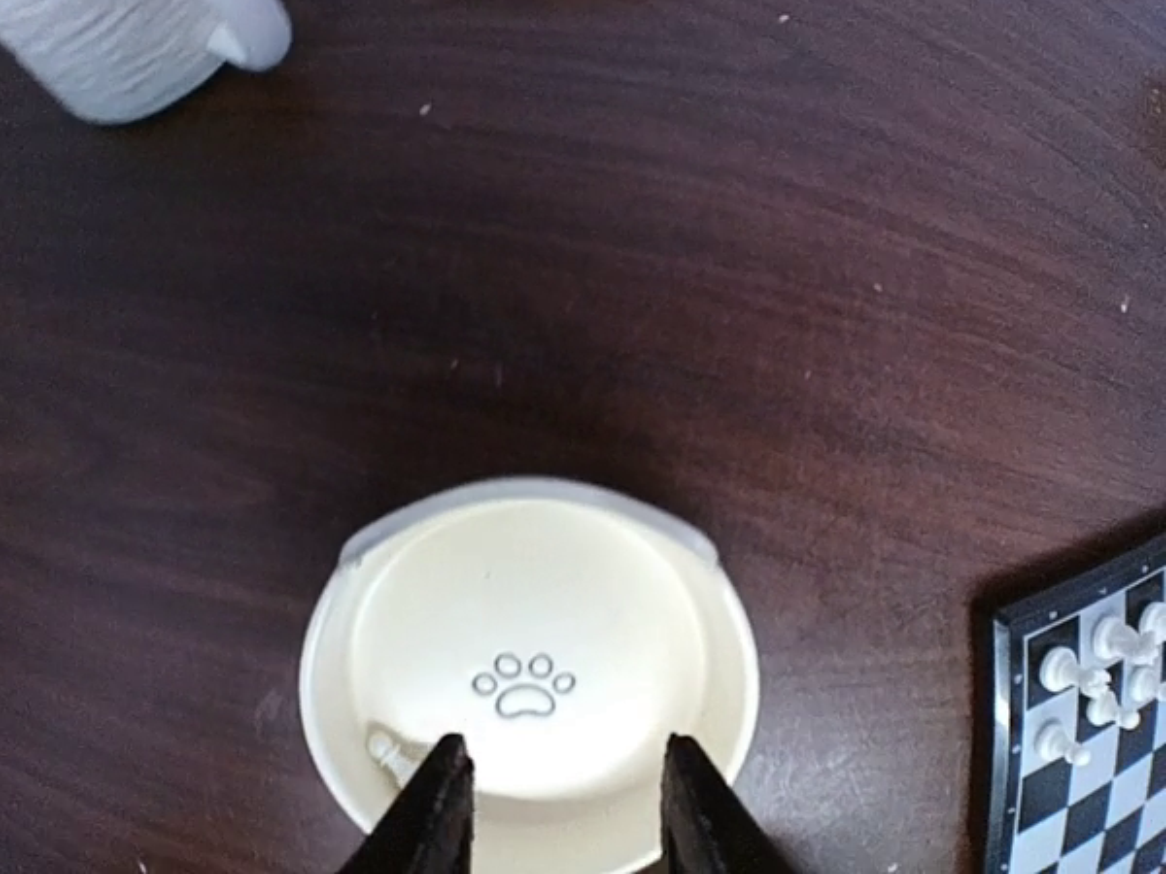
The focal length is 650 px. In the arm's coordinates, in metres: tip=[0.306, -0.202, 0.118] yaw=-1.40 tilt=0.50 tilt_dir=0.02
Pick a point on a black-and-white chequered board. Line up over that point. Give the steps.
Black-and-white chequered board: at (1060, 816)
Going straight down, the gripper lands at: (543, 625)
Gap right in the image ≈ 0.223 m
Gap up in the image ≈ -0.111 m
Image right, in the arm's axes = (cos(yaw), sin(yaw)) = (cos(-1.40), sin(-1.40)) = (0.170, -0.985)
Image up, in the arm's axes = (-sin(yaw), cos(yaw)) = (0.985, 0.170)
Move = gap right · image right + gap up · image up = 0.223 · (0.170, -0.985) + (-0.111) · (0.985, 0.170) = (-0.071, -0.239) m
New position = tip + move = (0.306, -0.202) + (-0.071, -0.239) = (0.235, -0.441) m
Length of the move = √((-0.071)² + (-0.239)²) = 0.249 m
Lined up before the move (within 0.02 m)? 0.249 ≥ 0.02, so no
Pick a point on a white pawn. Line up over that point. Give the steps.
White pawn: at (1056, 746)
Going straight down, the gripper lands at: (543, 625)
Gap right in the image ≈ 0.202 m
Gap up in the image ≈ -0.067 m
Image right, in the arm's axes = (cos(yaw), sin(yaw)) = (cos(-1.40), sin(-1.40)) = (0.170, -0.985)
Image up, in the arm's axes = (-sin(yaw), cos(yaw)) = (0.985, 0.170)
Move = gap right · image right + gap up · image up = 0.202 · (0.170, -0.985) + (-0.067) · (0.985, 0.170) = (-0.032, -0.210) m
New position = tip + move = (0.306, -0.202) + (-0.032, -0.210) = (0.274, -0.412) m
Length of the move = √((-0.032)² + (-0.210)²) = 0.212 m
Lined up before the move (within 0.02 m)? 0.212 ≥ 0.02, so no
